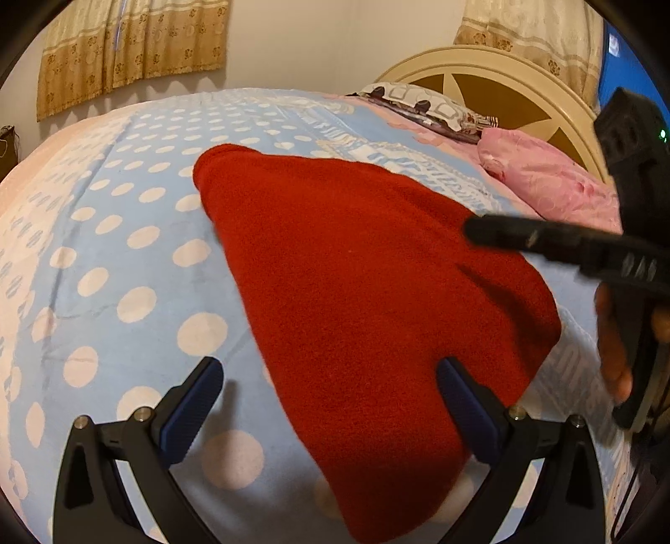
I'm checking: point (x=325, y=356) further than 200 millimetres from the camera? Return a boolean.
false

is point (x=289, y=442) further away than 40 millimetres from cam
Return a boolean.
true

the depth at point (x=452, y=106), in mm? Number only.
640

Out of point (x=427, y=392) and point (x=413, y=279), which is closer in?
point (x=427, y=392)

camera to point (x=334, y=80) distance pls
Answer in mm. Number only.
1506

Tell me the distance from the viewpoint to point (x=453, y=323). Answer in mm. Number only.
122

